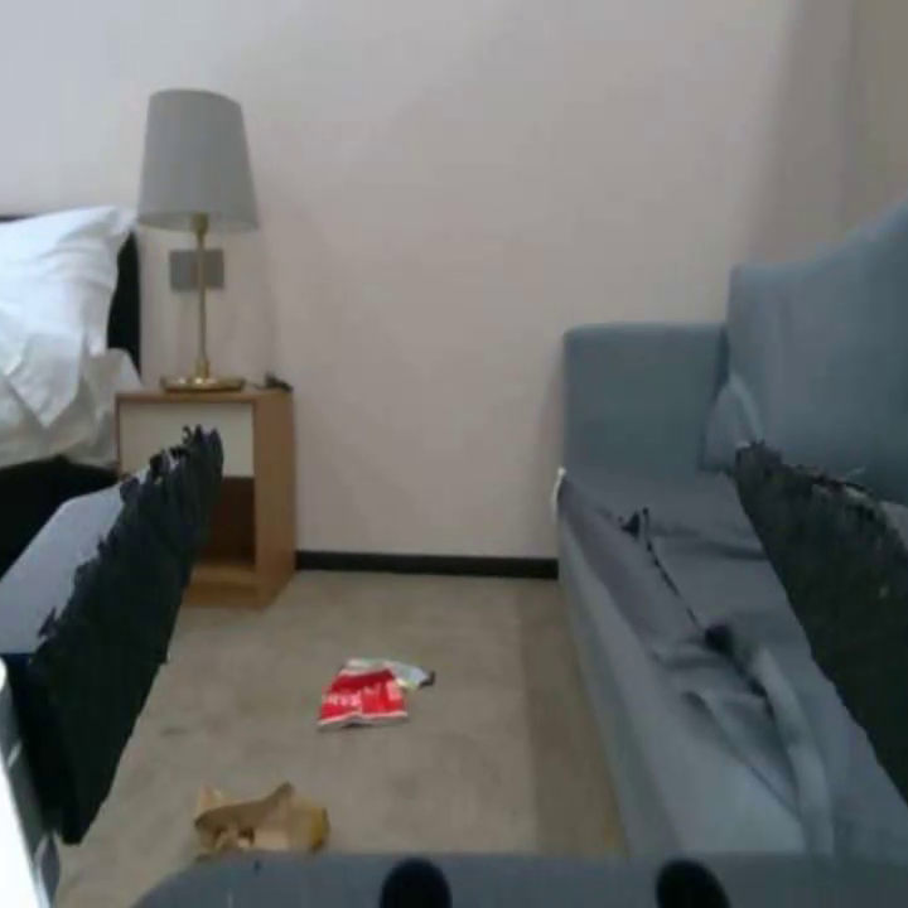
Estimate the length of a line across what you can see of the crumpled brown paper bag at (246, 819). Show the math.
Physical span: about 18.1 cm
Opposite edges: (193, 822), (328, 815)
Apparent span = sqrt((328 - 193)^2 + (822 - 815)^2) = 135 px
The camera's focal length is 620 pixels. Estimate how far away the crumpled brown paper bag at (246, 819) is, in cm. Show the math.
Depth = focal length * physical span / apparent span = 620 * 18.1 / 135 = 83.1 cm
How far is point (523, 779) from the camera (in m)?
1.03
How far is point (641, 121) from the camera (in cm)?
177.2
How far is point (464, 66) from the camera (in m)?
1.80
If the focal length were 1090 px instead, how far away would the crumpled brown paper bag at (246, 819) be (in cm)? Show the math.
Depth = focal length * physical span / apparent span = 1090 * 18.1 / 135 = 146.1 cm
